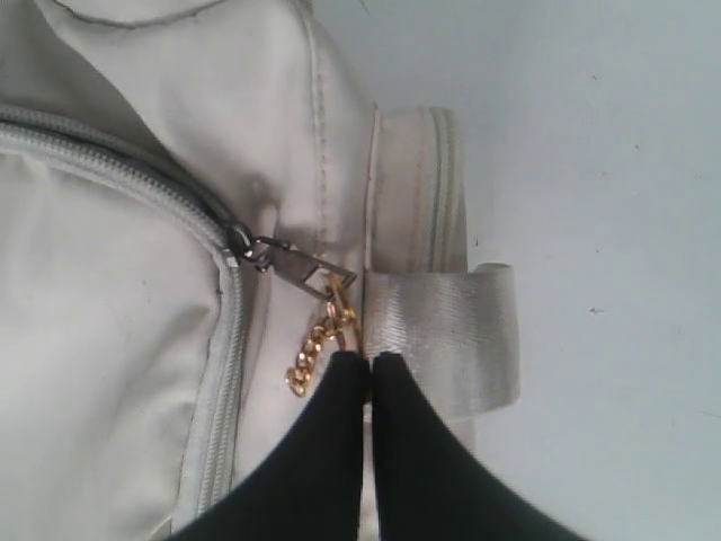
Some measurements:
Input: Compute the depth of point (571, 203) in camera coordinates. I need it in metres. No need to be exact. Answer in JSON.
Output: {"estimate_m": 0.28}
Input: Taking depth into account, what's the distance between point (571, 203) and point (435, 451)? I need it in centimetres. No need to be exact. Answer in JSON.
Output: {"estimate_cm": 23}
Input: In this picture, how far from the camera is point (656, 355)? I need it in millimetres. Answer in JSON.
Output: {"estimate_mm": 264}
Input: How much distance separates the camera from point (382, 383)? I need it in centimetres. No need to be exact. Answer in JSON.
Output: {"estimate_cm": 10}
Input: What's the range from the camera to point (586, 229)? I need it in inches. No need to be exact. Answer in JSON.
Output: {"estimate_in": 11}
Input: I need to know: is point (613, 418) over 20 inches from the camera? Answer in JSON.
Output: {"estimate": false}
